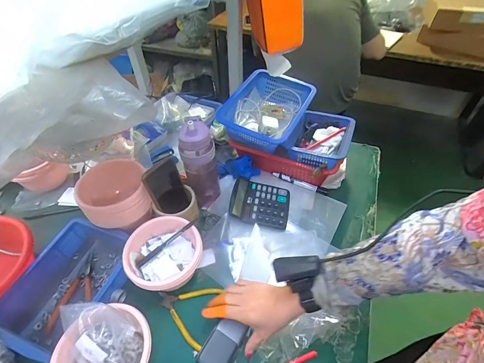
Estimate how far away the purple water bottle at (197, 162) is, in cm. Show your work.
Opposite edges: (188, 119), (211, 204)
True size ≈ 21.1 cm
Size in the image = √((211 - 188)² + (204 - 119)²) = 88 px
Focal length ≈ 270 px
Distance from the camera = focal length · true size / size in the image = 270 · 21.1 / 88 = 64.7 cm
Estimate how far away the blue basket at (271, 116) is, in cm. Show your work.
Opposite edges: (218, 110), (294, 142)
True size ≈ 23.5 cm
Size in the image = √((294 - 218)² + (142 - 110)²) = 82 px
Distance from the camera = focal length · true size / size in the image = 270 · 23.5 / 82 = 77.4 cm
